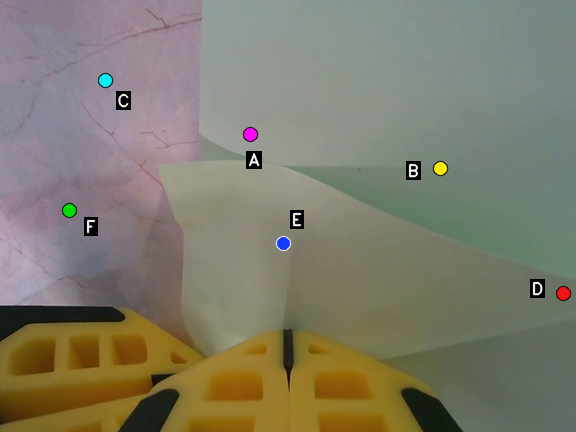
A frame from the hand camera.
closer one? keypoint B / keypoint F Keypoint B
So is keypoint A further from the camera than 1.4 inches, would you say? Yes
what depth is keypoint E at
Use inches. 3 inches
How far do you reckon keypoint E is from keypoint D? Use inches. 2 inches
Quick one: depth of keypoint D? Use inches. 2 inches
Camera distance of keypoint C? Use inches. 4 inches
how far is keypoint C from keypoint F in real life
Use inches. 2 inches
